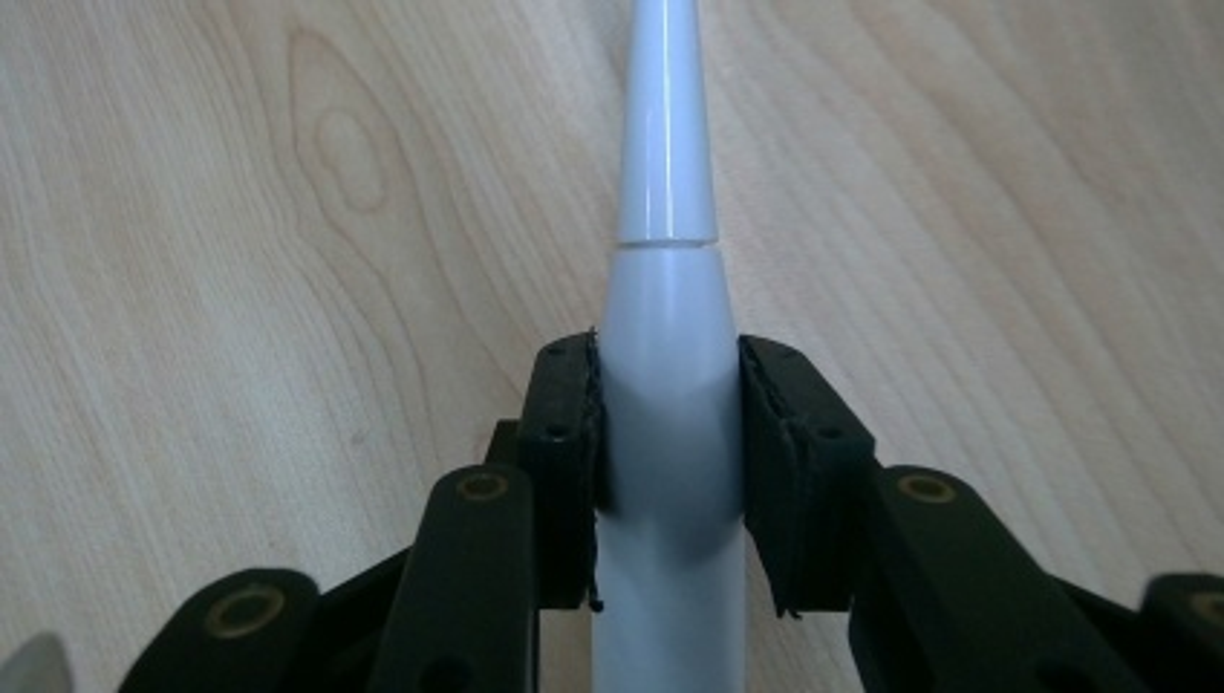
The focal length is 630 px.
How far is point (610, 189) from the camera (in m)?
0.134
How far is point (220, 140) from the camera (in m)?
0.144
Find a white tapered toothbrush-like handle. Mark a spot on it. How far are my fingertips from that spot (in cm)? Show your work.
Where the fingertips would meet: at (660, 394), depth: about 11.2 cm
White tapered toothbrush-like handle: at (665, 174), depth: about 8.7 cm
Ahead = object depth - fingertip depth = 8.7 - 11.2 = -2.5 cm
Right of the fingertips: about -0.1 cm
Down from the fingertips: about -3.2 cm
Distance = sqrt(ahead^2 + right^2 + down^2) = sqrt((-2.5)^2 + (-0.1)^2 + (-3.2)^2) = 4.1 cm
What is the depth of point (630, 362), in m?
0.088
